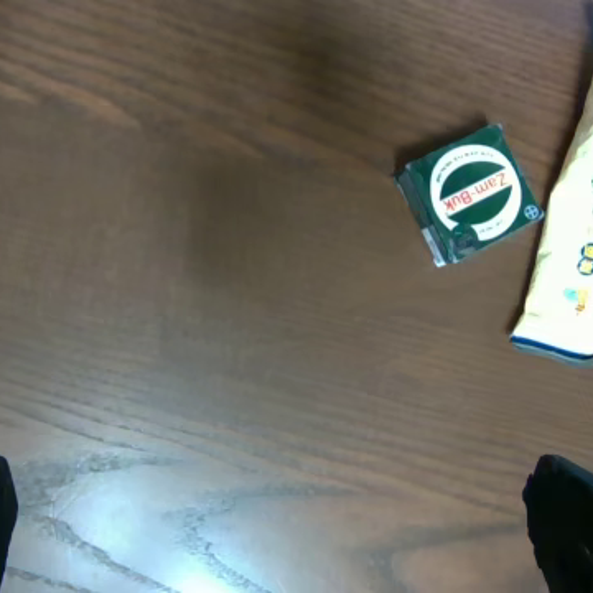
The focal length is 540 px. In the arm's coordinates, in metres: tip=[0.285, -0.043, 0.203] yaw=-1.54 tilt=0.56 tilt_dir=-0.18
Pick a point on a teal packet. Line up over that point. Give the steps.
Teal packet: pixel (465, 188)
Going straight down, the gripper lands at: (214, 390)
Gap right in the image ≈ 0.139 m
Gap up in the image ≈ 0.116 m
Image right, in the arm's axes = (cos(yaw), sin(yaw)) = (cos(-1.54), sin(-1.54)) = (0.031, -1.000)
Image up, in the arm's axes = (-sin(yaw), cos(yaw)) = (1.000, 0.031)
Move = gap right × image right + gap up × image up = 0.139 × (0.031, -1.000) + 0.116 × (1.000, 0.031) = (0.120, -0.135) m
New position = tip + move = (0.285, -0.043) + (0.120, -0.135) = (0.405, -0.178) m
Length of the move = √(0.120² + (-0.135)²) = 0.181 m
Lined up before the move (within 0.02 m)? 0.181 ≥ 0.02, so no
